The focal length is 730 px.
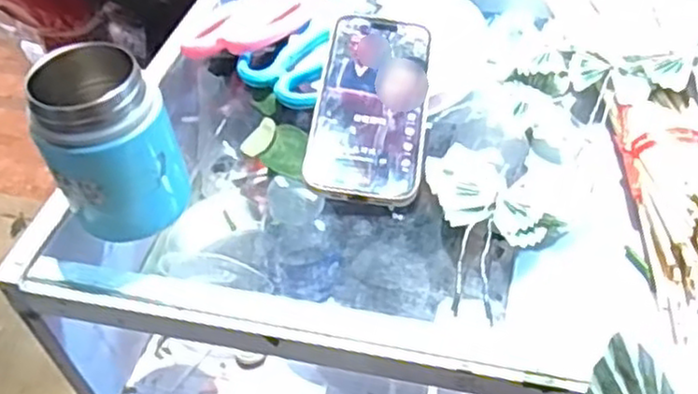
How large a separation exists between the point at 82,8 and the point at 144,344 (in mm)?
1167

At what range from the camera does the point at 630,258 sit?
0.42 m

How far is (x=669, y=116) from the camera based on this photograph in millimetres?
455

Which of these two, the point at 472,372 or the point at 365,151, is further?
the point at 365,151

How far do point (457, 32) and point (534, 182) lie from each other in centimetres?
15.9

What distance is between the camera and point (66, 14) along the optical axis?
1.57 metres

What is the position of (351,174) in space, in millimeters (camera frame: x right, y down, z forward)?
(2, -14, 469)

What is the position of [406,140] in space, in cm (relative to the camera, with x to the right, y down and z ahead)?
(3.8, -3.7, 47.2)

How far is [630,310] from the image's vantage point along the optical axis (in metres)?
0.40

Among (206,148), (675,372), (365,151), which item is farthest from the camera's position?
(206,148)

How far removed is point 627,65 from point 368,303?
0.781ft

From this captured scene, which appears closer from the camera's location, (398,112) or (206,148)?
(398,112)

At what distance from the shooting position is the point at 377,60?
0.50m

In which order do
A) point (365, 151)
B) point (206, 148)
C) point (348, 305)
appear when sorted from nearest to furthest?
1. point (348, 305)
2. point (365, 151)
3. point (206, 148)

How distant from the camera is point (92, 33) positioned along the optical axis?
5.208 feet

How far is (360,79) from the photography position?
0.50m

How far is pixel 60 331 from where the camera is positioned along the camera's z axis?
491mm

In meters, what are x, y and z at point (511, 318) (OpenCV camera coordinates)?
(0.091, 0.068, 0.398)

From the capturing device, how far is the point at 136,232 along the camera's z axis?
45.8 centimetres

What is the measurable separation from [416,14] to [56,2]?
119.6 cm

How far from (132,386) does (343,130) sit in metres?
0.27

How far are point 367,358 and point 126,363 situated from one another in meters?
0.26
